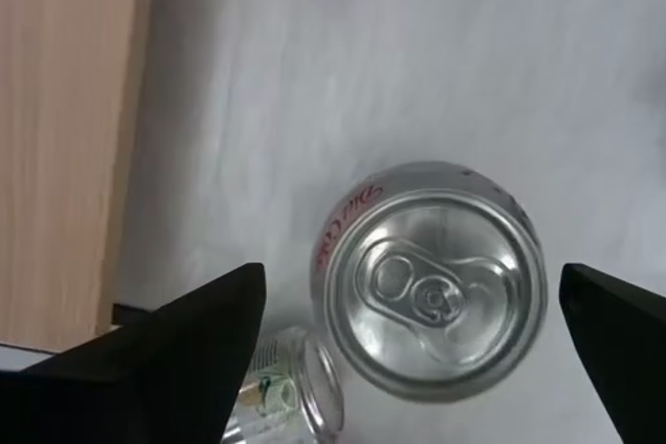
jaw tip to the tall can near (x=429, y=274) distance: 0.6cm.
